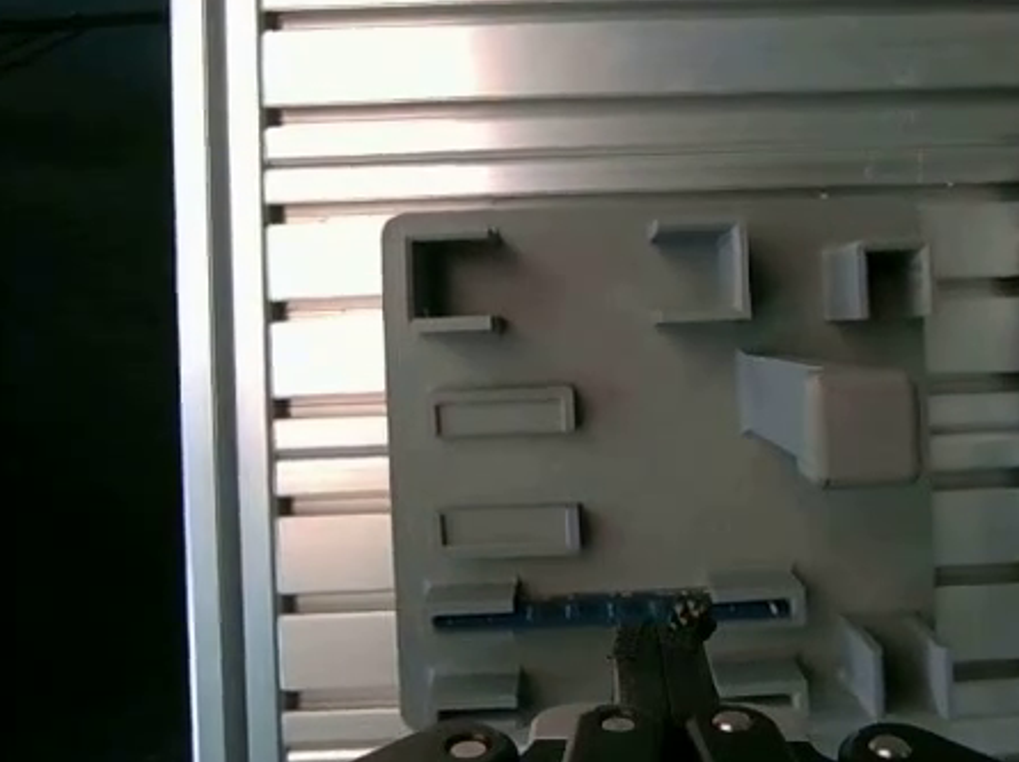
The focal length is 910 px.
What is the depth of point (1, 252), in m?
1.16
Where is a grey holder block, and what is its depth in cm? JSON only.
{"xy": [843, 419], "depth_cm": 22.7}
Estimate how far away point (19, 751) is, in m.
1.15
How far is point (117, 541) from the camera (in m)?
1.15
